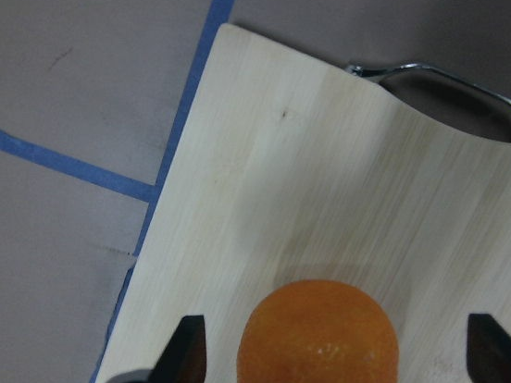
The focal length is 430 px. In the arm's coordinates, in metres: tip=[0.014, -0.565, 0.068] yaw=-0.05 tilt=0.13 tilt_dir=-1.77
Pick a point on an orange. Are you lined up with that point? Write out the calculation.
Orange: at (317, 337)
Going straight down, the gripper lands at: (331, 317)
Offset right in the picture ≈ -0.005 m
Offset up in the picture ≈ -0.004 m
Picture right, in the arm's axes = (cos(yaw), sin(yaw)) = (cos(-0.05), sin(-0.05)) = (0.999, -0.050)
Picture up, in the arm's axes = (-sin(yaw), cos(yaw)) = (0.050, 0.999)
Move = offset right × picture right + offset up × picture up = -0.005 × (0.999, -0.050) + (-0.004) × (0.050, 0.999) = (-0.005, -0.004) m
Target = tip + move = (0.014, -0.565) + (-0.005, -0.004) = (0.009, -0.569) m
Distance to move = √((-0.005)² + (-0.004)²) = 0.006 m
Lined up (within 0.02 m)? 0.006 < 0.02, so yes
